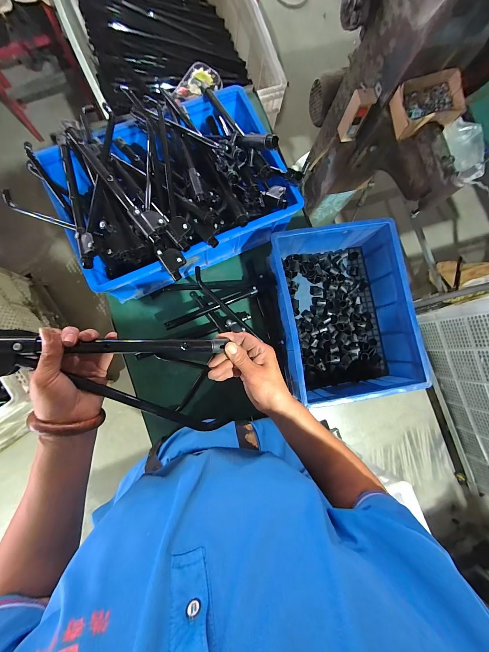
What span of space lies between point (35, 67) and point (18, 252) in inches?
47.50

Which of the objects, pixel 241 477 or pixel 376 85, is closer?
pixel 241 477

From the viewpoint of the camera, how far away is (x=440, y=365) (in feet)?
4.551

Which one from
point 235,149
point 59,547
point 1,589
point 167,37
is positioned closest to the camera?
point 1,589

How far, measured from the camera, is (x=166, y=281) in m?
0.662

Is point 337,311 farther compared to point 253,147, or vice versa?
point 337,311

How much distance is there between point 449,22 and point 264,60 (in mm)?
815

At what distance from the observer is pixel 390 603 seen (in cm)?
17.7

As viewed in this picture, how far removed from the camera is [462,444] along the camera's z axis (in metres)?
1.350

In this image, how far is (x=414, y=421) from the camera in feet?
4.867

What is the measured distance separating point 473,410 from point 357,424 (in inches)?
21.54

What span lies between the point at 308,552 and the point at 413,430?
1631mm

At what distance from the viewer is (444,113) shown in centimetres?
60.2

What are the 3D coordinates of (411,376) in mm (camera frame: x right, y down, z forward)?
(418, 126, 621)

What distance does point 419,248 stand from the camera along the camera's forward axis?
4.956 feet

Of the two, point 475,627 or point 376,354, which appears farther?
point 376,354

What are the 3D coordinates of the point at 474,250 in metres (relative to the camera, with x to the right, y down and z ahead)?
(1.631, -0.537, 1.765)

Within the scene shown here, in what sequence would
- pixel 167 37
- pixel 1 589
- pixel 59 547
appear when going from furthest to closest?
pixel 167 37, pixel 59 547, pixel 1 589

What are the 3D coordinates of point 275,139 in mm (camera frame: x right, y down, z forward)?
(57, -339, 453)

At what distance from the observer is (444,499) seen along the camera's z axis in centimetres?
142.3

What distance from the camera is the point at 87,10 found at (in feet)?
3.981

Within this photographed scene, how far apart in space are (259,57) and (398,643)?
1.635 metres

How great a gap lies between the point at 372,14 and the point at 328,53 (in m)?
1.729
